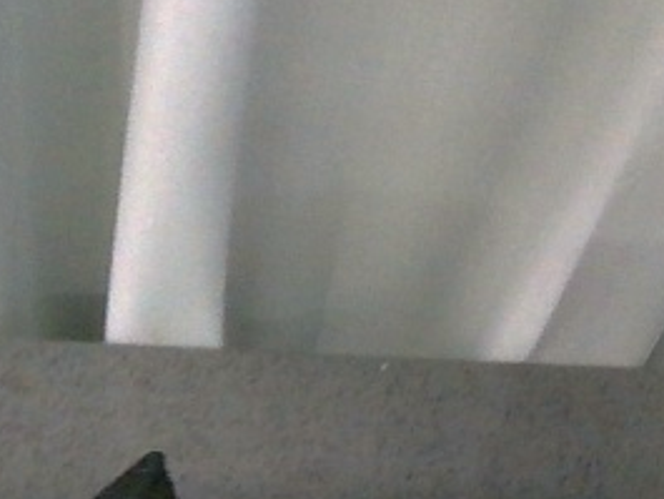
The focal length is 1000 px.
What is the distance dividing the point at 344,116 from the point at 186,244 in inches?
3.46

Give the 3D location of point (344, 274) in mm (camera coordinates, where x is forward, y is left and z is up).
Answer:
(496, -7, -13)

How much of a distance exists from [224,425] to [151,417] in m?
0.032

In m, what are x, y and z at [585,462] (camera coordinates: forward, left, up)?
(0.479, -0.124, -0.105)

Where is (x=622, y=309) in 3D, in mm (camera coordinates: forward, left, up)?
(504, -150, -31)

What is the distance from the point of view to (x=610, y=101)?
1.390 ft

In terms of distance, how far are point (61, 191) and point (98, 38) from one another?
3.10 inches

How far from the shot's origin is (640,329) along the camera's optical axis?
0.518 metres

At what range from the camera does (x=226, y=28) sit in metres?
0.365

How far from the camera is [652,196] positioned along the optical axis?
448 mm

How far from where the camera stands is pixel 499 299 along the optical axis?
50.4cm

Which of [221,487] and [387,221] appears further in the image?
[387,221]

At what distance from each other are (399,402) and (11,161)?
20.8 centimetres

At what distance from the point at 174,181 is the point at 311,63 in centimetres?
7.4

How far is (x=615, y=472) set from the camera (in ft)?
1.564

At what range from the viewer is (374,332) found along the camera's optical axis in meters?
0.526

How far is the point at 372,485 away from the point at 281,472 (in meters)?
0.041

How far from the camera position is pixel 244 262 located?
47.6cm

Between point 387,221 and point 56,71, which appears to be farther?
point 387,221

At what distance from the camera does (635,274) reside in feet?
1.593
